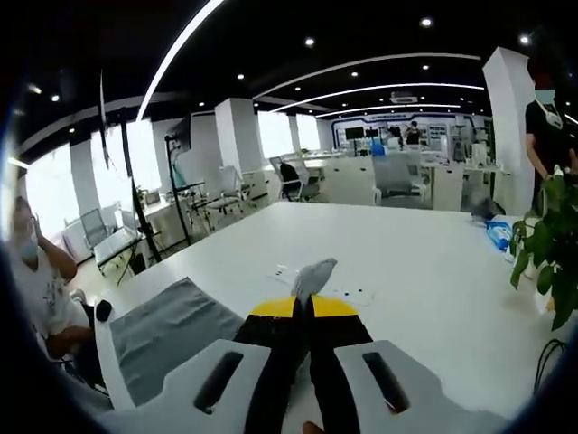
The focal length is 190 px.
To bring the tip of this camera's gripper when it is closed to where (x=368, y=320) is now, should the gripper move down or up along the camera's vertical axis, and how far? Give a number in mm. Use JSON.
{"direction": "down", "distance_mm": 159}

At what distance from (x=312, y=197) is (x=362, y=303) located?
8.026 feet

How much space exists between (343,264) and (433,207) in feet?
7.59

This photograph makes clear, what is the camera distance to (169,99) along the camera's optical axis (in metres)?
3.10

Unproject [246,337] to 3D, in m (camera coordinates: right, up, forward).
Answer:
(-0.021, -0.051, 0.062)

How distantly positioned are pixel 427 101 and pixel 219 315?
23.745ft

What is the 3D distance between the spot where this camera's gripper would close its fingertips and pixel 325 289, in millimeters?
327

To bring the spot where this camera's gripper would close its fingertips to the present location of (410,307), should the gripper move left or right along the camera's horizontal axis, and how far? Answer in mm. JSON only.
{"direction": "right", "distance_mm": 220}

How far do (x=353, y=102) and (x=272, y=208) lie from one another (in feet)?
19.63

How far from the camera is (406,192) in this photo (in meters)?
2.03

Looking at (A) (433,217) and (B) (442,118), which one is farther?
(B) (442,118)

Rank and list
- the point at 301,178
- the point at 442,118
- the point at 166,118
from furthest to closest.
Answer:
the point at 442,118
the point at 166,118
the point at 301,178

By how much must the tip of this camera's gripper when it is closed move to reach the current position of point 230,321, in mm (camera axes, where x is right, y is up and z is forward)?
(-161, -188, 221)

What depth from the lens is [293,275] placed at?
0.50m

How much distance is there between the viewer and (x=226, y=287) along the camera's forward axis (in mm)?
470

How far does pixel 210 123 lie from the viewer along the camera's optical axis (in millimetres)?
4478

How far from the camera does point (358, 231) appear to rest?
683 mm

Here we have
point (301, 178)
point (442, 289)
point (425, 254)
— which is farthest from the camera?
point (301, 178)

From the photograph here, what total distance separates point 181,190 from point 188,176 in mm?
2912

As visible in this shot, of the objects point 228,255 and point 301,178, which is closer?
point 228,255

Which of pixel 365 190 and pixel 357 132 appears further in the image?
pixel 357 132

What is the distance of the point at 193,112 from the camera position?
4.13 meters

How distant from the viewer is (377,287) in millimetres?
395

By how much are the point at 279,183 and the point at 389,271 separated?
10.479 feet

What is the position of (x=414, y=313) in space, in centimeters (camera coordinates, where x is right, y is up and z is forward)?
(23.5, -20.7, 29.2)

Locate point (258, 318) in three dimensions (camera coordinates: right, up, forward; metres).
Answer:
(-0.018, -0.049, 0.076)

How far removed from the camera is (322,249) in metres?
0.60
